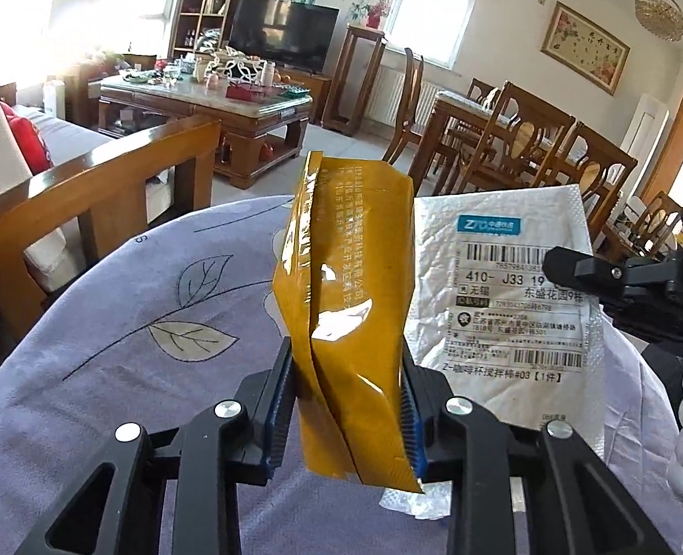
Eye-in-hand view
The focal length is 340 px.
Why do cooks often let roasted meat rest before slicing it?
Resting helps the meat keep more of its juices when it is cut.
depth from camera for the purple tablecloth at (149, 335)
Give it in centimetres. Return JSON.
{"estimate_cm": 17.1}
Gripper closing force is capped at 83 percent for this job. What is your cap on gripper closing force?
83 percent.
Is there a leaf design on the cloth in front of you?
Yes, the cloth has a leaf design on it.
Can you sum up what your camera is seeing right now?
I see a living and dining room with wooden furniture, and in front of me a shiny packet between black gripper jaws above a cloth-covered surface with a shipping package on it.
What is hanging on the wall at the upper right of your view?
It is a framed picture.
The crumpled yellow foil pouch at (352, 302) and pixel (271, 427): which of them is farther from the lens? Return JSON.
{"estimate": "crumpled yellow foil pouch at (352, 302)"}
